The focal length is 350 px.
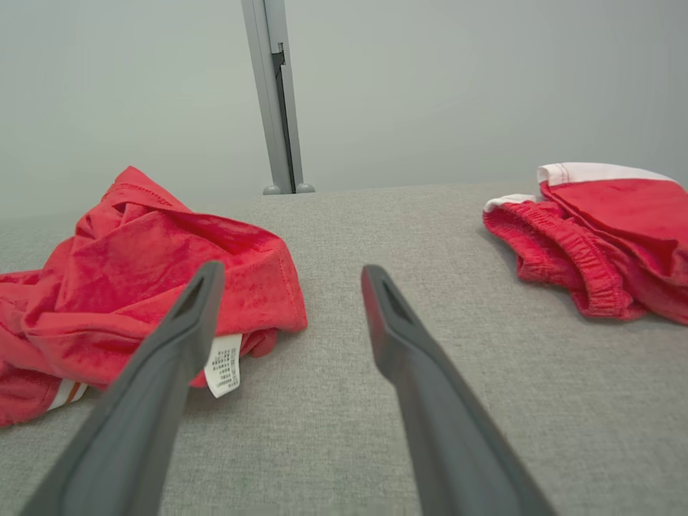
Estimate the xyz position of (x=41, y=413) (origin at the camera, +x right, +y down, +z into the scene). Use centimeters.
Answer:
(-18.2, 9.5, 18.5)

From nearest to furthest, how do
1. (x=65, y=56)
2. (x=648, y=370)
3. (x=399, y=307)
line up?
(x=399, y=307)
(x=648, y=370)
(x=65, y=56)

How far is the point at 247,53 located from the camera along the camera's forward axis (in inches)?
22.52

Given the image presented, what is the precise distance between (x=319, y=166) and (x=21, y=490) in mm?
629

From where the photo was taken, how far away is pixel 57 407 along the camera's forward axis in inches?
7.55

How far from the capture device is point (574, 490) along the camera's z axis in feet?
0.555

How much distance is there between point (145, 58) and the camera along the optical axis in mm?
568

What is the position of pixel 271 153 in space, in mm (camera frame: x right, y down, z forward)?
(-144, -207, 678)

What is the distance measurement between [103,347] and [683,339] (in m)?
0.340

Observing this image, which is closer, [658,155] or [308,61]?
[308,61]

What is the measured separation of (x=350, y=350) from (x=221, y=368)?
0.272 ft

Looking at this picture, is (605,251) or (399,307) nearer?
(399,307)

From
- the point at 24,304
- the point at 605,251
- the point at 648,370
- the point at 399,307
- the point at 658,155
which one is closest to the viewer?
the point at 399,307

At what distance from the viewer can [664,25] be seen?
0.556 metres

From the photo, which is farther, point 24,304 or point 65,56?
point 65,56

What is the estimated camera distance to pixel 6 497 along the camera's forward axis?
154mm

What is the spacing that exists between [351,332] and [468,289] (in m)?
0.096

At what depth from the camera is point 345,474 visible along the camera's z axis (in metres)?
0.171

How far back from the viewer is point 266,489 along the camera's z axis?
0.164 meters

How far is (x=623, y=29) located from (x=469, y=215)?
0.475 meters

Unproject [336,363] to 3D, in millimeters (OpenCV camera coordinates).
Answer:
(-5, 65, 218)

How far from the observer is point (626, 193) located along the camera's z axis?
0.301m

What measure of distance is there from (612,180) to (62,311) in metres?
0.403
